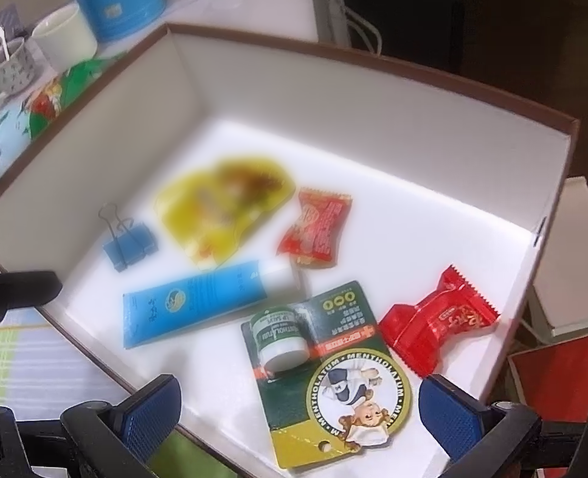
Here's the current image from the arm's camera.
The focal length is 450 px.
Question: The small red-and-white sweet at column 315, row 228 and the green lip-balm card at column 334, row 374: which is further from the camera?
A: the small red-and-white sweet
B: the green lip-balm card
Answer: A: the small red-and-white sweet

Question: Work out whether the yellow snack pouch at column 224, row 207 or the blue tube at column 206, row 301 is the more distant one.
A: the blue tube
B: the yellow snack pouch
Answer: B: the yellow snack pouch

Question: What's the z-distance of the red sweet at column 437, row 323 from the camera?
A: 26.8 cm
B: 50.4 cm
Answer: A: 26.8 cm

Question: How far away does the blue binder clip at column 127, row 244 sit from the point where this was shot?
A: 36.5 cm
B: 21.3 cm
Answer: A: 36.5 cm

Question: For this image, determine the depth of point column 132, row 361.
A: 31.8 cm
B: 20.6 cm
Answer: A: 31.8 cm

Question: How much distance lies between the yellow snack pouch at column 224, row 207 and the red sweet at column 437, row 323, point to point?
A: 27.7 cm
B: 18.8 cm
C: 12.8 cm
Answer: B: 18.8 cm

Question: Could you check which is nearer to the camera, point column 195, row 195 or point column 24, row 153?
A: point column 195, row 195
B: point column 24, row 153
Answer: B: point column 24, row 153

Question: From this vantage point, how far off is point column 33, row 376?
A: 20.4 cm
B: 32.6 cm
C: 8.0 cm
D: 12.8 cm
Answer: B: 32.6 cm

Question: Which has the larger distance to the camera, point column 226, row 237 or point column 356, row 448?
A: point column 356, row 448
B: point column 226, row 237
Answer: B: point column 226, row 237

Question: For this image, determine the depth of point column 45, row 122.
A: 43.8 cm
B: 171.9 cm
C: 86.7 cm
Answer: A: 43.8 cm

